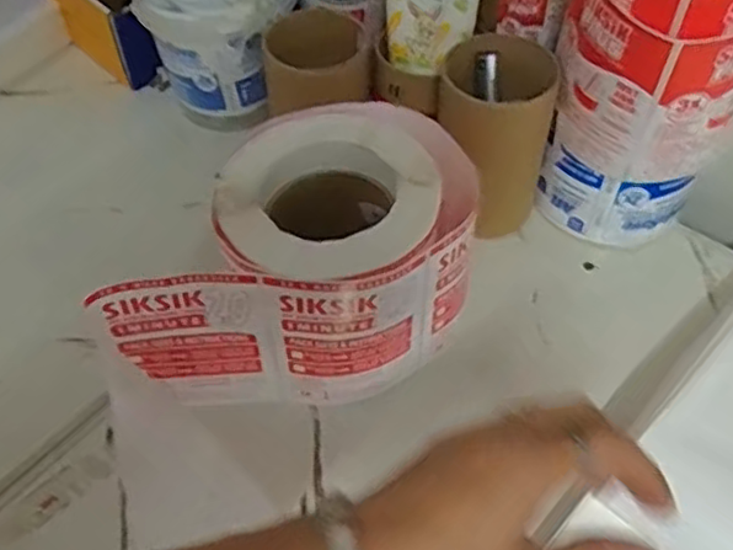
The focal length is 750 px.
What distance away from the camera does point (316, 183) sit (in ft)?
1.54

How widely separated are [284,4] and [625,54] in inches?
11.52

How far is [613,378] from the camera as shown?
1.675 ft

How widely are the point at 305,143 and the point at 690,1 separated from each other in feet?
0.76

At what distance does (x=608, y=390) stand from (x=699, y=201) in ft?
0.66

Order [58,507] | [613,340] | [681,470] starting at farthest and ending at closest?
1. [613,340]
2. [58,507]
3. [681,470]

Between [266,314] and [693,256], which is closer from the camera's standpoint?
[266,314]

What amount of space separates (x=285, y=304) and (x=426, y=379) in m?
0.14

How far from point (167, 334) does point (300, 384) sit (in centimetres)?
9.1

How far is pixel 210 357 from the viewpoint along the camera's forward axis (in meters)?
0.46

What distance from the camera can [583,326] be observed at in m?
0.54

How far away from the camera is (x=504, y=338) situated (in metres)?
0.53

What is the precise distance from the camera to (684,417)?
0.42 m

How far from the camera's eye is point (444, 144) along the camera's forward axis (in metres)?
0.47

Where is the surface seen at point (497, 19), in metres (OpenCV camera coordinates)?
(0.096, -0.187, 0.549)

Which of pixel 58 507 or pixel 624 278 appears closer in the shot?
pixel 58 507

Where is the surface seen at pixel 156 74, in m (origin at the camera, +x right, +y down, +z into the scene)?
(-0.193, -0.185, 0.693)

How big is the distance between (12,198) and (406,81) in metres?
0.32

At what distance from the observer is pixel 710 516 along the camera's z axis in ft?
1.29

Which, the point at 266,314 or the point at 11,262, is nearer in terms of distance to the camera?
the point at 266,314

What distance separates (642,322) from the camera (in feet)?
1.76

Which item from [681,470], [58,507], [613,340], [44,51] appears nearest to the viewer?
[681,470]

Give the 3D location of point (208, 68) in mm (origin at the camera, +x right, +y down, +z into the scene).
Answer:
(-129, -168, 612)
